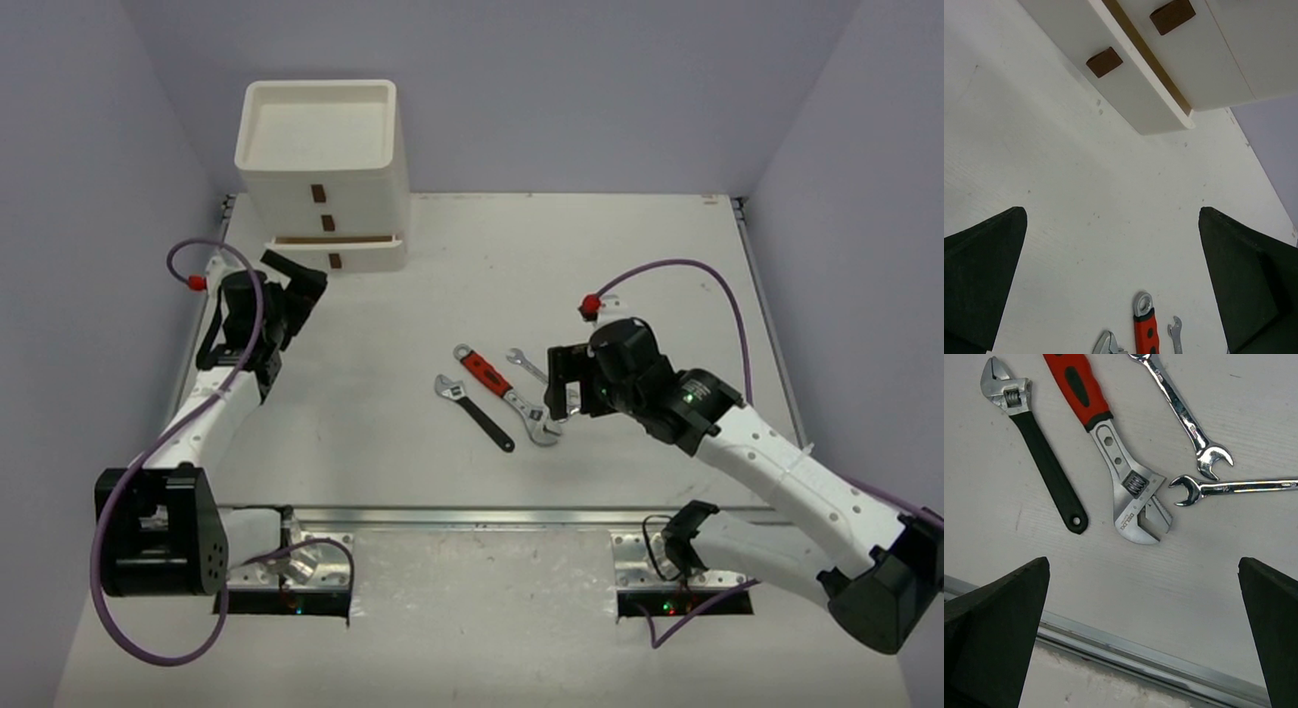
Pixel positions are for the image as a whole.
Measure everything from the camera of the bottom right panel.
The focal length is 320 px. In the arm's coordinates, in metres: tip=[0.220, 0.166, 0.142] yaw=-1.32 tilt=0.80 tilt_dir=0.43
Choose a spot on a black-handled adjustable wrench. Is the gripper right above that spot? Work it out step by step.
Black-handled adjustable wrench: at (1041, 458)
Where the gripper would land: (1173, 531)
Gap right in the image ≈ -0.125 m
Gap up in the image ≈ 0.071 m
Image right, in the arm's axes = (cos(yaw), sin(yaw)) = (cos(-1.32), sin(-1.32)) = (0.248, -0.969)
Image up, in the arm's axes = (-sin(yaw), cos(yaw)) = (0.969, 0.248)
Move = gap right * image right + gap up * image up = -0.125 * (0.248, -0.969) + 0.071 * (0.969, 0.248) = (0.038, 0.139) m
New position = tip + move = (0.220, 0.166) + (0.038, 0.139) = (0.258, 0.305) m
Distance to move = sqrt(0.038^2 + 0.139^2) = 0.144 m
Lined up (within 0.02 m)? 0.144 >= 0.02, so no
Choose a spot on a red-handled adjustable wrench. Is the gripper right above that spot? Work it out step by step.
Red-handled adjustable wrench: at (1079, 381)
Where the gripper would land: (1173, 531)
Gap right in the image ≈ -0.082 m
Gap up in the image ≈ 0.138 m
Image right, in the arm's axes = (cos(yaw), sin(yaw)) = (cos(-1.32), sin(-1.32)) = (0.248, -0.969)
Image up, in the arm's axes = (-sin(yaw), cos(yaw)) = (0.969, 0.248)
Move = gap right * image right + gap up * image up = -0.082 * (0.248, -0.969) + 0.138 * (0.969, 0.248) = (0.113, 0.114) m
New position = tip + move = (0.220, 0.166) + (0.113, 0.114) = (0.333, 0.280) m
Distance to move = sqrt(0.113^2 + 0.114^2) = 0.161 m
Lined up (within 0.02 m)? 0.161 >= 0.02, so no
